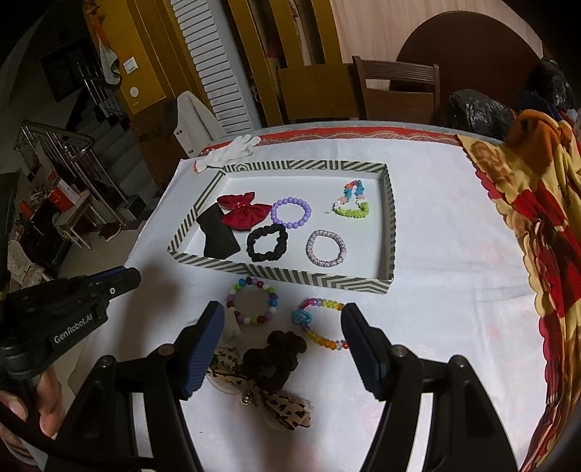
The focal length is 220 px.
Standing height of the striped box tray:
3.4 cm
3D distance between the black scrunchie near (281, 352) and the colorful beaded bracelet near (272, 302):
7.0 cm
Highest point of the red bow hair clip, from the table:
3.5 cm
